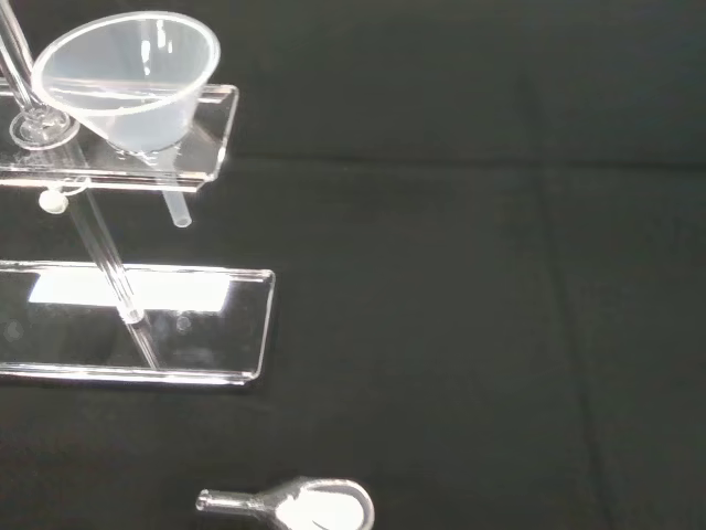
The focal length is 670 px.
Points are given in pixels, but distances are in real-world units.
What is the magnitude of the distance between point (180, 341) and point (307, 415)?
0.111 meters

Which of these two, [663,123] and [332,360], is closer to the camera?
[332,360]

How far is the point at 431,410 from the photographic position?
45.8cm

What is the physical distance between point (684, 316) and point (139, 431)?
1.311ft

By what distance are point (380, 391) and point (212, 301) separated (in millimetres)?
147

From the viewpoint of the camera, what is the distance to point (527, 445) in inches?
17.40

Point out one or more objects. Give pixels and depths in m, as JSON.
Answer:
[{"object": "funnel", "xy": [127, 78], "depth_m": 0.353}]

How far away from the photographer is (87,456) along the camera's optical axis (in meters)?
0.437

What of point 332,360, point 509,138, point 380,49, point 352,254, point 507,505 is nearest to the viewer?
point 507,505

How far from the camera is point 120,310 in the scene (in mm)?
485

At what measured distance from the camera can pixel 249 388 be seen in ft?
1.535

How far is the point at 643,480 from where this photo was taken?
1.403ft

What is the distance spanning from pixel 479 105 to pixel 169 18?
0.393 m

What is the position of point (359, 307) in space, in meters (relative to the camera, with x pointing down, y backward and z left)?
(0.032, -0.512, -0.002)

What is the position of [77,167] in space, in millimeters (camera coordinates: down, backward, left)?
(-51, -348, 143)

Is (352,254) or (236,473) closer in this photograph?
(236,473)

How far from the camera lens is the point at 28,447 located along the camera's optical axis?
1.446 ft

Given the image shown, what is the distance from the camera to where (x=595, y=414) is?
17.97 inches
